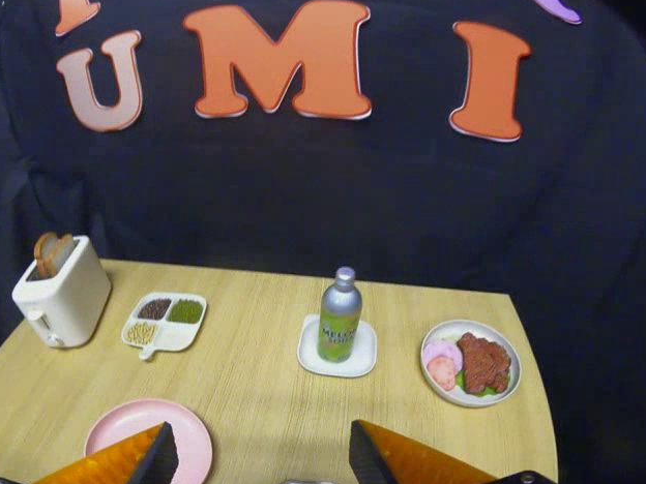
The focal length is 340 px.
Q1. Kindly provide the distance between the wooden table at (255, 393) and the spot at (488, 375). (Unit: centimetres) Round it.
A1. 38 cm

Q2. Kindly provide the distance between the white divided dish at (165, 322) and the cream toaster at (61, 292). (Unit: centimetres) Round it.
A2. 21 cm

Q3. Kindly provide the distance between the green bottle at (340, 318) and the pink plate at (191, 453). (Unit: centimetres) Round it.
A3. 31 cm

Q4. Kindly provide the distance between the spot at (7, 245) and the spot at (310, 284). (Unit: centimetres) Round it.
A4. 95 cm

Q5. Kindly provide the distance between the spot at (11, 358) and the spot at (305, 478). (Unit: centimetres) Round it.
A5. 65 cm

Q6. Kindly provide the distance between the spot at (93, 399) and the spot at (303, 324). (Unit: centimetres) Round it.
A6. 41 cm

